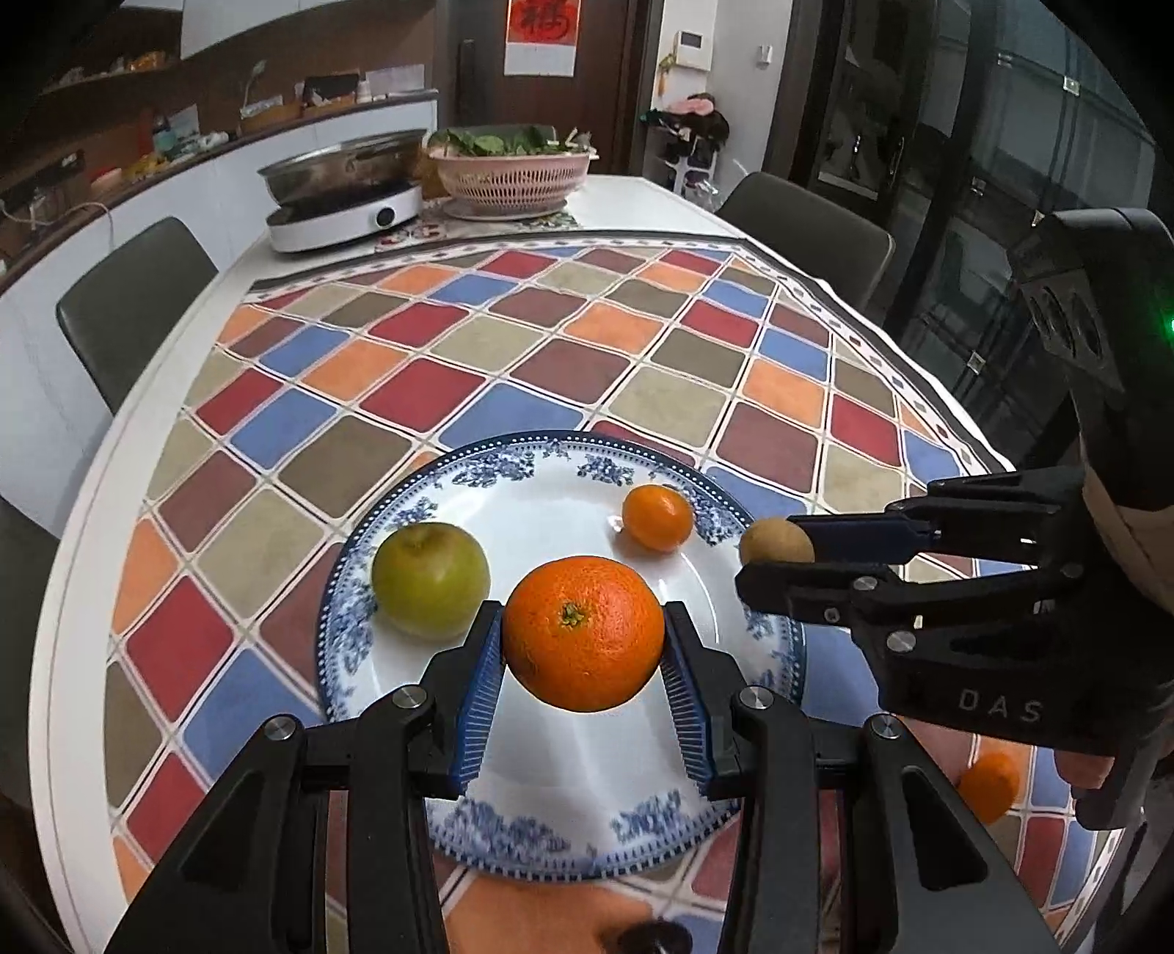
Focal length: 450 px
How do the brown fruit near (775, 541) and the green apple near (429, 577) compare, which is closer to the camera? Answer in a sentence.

Of the brown fruit near (775, 541) and the green apple near (429, 577), the one in front from the camera's view is the brown fruit.

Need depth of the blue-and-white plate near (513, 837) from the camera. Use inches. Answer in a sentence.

The depth of the blue-and-white plate near (513, 837) is 5.0 inches.

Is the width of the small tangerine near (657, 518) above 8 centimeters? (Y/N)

N

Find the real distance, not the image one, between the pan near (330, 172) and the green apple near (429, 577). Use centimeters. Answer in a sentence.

Measured point to point, the pan near (330, 172) and the green apple near (429, 577) are 57.4 centimeters apart.

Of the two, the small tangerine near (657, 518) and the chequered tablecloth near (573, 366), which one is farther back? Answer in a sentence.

Depth comparison of the small tangerine near (657, 518) and the chequered tablecloth near (573, 366): the farther is the chequered tablecloth.

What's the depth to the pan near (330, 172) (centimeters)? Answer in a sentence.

From where the picture was taken, the pan near (330, 172) is about 39.9 centimeters away.

